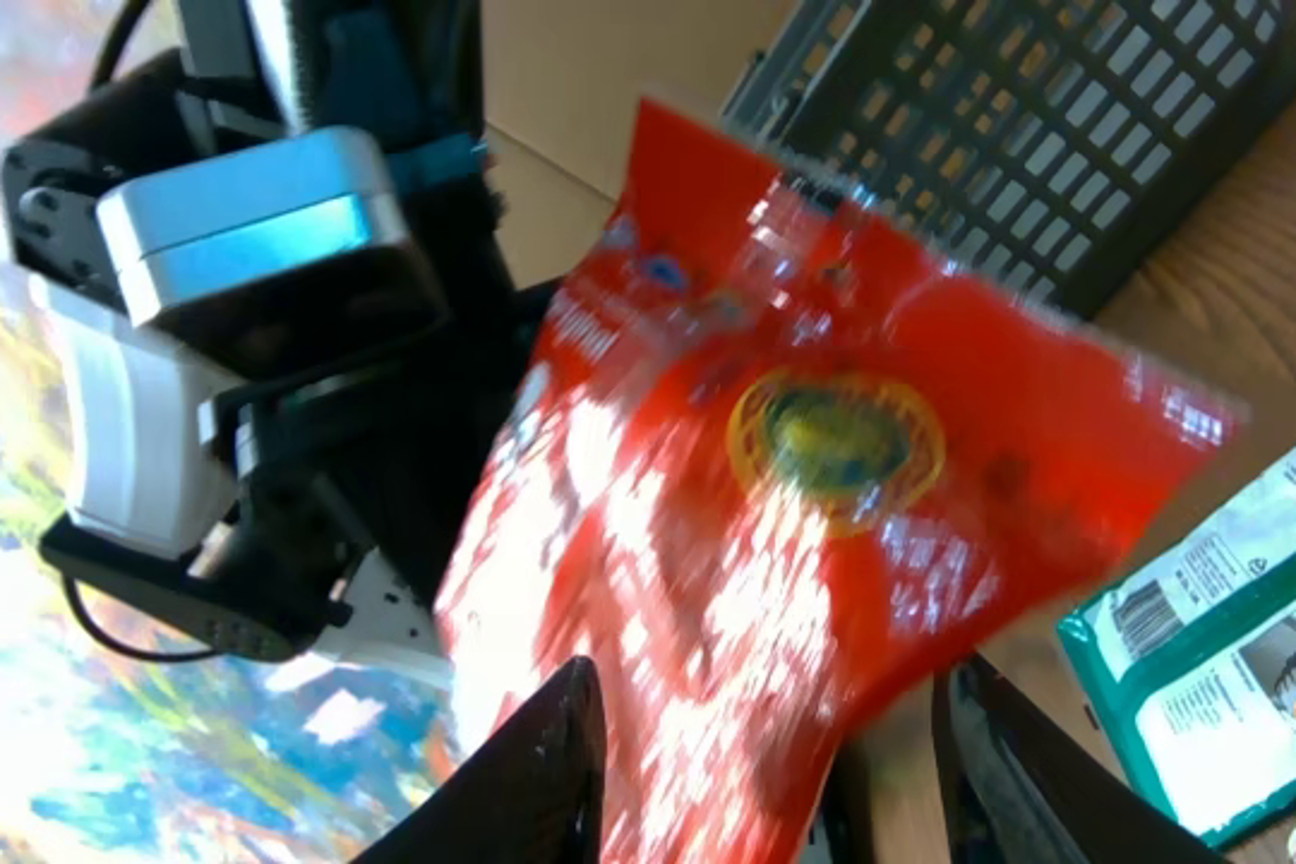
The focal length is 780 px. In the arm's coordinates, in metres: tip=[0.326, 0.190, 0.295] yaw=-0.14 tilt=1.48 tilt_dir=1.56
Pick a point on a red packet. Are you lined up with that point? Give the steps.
Red packet: at (834, 457)
Where the gripper would land if lowered straight down: (804, 739)
Error right in the image ≈ 0.021 m
Error up in the image ≈ 0.028 m
Image right, in the arm's axes = (cos(yaw), sin(yaw)) = (cos(-0.14), sin(-0.14)) = (0.990, -0.140)
Image up, in the arm's axes = (-sin(yaw), cos(yaw)) = (0.140, 0.990)
Move = error right × image right + error up × image up = 0.021 × (0.990, -0.140) + 0.028 × (0.140, 0.990) = (0.025, 0.025) m
Goal = tip + move = (0.326, 0.190) + (0.025, 0.025) = (0.351, 0.215) m
Length of the move = √(0.025² + 0.025²) = 0.035 m
Lined up (within 0.02 m)? 0.035 ≥ 0.02, so no
